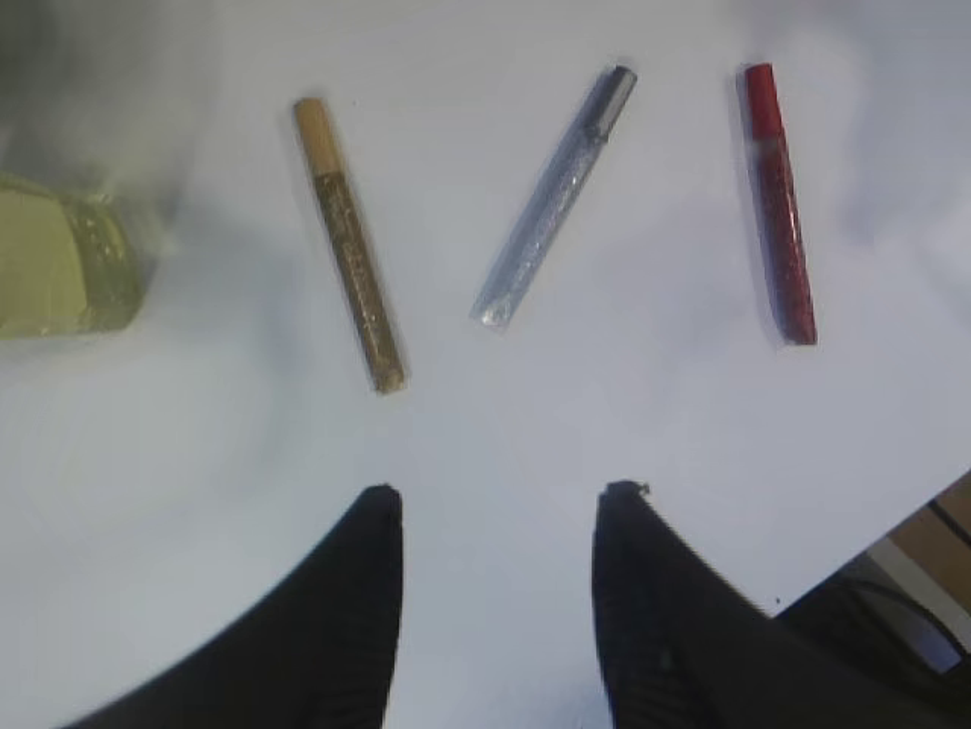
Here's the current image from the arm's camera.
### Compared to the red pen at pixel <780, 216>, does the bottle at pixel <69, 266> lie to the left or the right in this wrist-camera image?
Left

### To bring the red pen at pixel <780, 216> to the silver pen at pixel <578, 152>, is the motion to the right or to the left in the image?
Left

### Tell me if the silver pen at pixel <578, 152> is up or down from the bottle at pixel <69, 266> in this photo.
Up

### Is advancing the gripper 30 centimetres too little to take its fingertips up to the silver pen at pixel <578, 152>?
No

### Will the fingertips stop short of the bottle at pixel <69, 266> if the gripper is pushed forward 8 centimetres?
Yes

